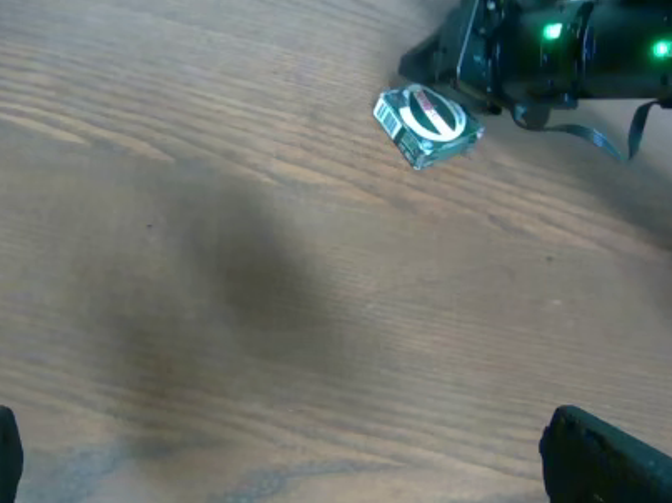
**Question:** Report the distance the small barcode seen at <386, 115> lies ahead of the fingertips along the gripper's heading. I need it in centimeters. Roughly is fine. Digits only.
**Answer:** 36

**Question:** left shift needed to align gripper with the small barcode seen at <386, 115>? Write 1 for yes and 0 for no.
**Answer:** 0

